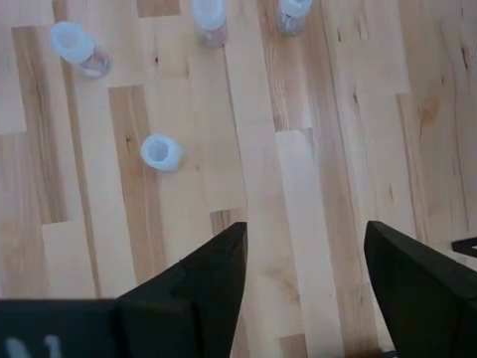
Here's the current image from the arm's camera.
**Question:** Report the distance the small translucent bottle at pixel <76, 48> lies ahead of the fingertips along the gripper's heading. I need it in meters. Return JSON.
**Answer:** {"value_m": 0.224}

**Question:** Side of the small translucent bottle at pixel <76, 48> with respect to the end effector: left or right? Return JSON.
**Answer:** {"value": "left"}

